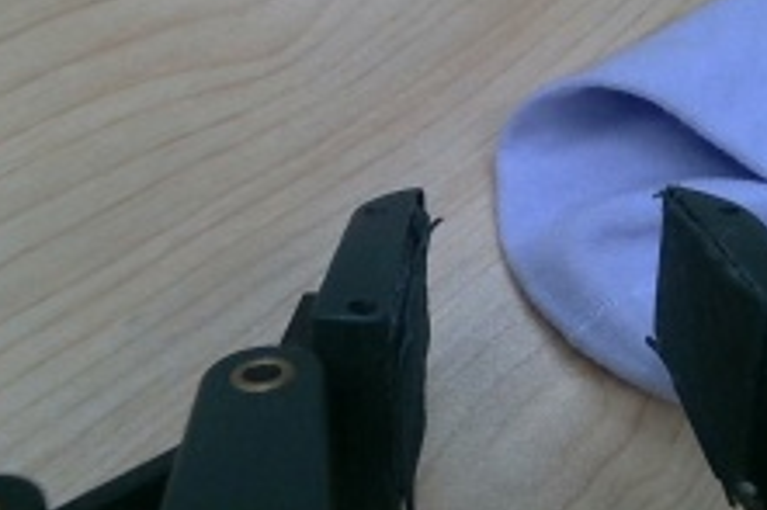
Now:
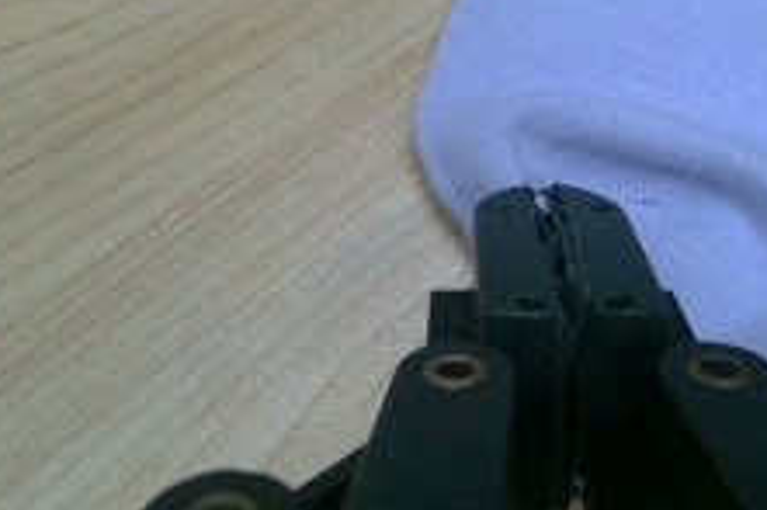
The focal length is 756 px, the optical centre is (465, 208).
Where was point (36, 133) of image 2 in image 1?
[205, 208]
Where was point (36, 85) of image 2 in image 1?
[203, 168]
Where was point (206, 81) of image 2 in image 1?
[343, 164]
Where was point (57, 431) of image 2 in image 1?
hidden
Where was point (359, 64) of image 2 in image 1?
[471, 149]
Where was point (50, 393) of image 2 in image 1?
hidden
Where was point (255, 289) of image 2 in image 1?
hidden
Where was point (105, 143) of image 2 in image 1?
[263, 217]
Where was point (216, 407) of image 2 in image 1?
hidden
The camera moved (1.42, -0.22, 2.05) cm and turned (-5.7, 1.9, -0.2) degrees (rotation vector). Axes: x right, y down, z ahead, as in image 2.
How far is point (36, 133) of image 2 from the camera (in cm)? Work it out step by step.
In image 1: (205, 208)
Lens distortion: small
With the camera's turn undone = (205, 208) rotated by (5.7, -1.9, 0.2) degrees = (175, 131)
Disparity in x = 175 − 36 = 139 px
Pixels from centre = 175 − 465 = -290 px
Depth = (focal length × move right − pixels from centre × move ahead) ÷ disparity = (756 × 1.42 − (-290) × 2.05) ÷ 139 = (1073.52 − (-594.5)) ÷ 139 = 1668.02 ÷ 139 = 12.0 cm
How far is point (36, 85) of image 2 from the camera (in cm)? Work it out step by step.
In image 1: (203, 168)
Lens distortion: small
With the camera's turn undone = (203, 168) rotated by (5.7, -1.9, 0.2) degrees = (172, 90)
Disparity in x = 172 − 36 = 136 px
Pixels from centre = 172 − 465 = -293 px
Depth = (focal length × move right − pixels from centre × move ahead) ÷ disparity = (756 × 1.42 − (-293) × 2.05) ÷ 136 = (1073.52 − (-600.65)) ÷ 136 = 1674.17 ÷ 136 = 12.3 cm
